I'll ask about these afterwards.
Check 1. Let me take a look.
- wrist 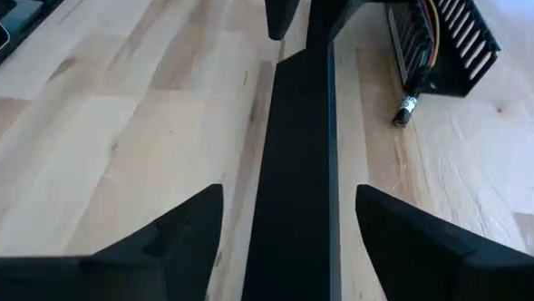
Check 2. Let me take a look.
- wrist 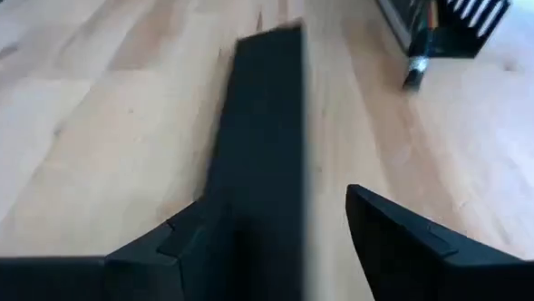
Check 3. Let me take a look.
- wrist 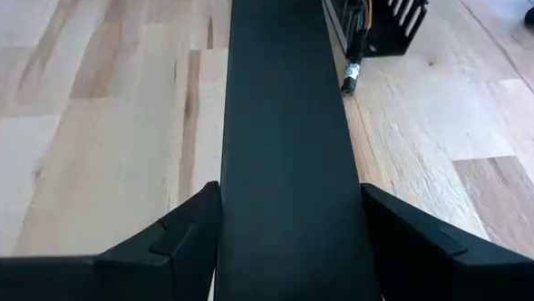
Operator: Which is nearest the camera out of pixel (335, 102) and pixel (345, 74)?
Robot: Of the two, pixel (335, 102) and pixel (345, 74), the one nearest the camera is pixel (335, 102).
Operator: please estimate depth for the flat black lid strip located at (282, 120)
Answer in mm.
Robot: The range from the camera to the flat black lid strip located at (282, 120) is 107 millimetres.
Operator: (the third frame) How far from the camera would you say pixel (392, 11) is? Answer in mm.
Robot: From the lens, pixel (392, 11) is about 246 millimetres away.
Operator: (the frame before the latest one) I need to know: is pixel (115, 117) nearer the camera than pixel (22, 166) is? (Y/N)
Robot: N
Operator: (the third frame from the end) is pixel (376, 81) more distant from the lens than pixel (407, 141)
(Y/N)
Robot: Y
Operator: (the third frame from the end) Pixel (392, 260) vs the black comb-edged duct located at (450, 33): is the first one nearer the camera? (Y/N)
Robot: Y
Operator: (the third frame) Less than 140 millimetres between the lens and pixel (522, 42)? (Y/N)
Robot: N
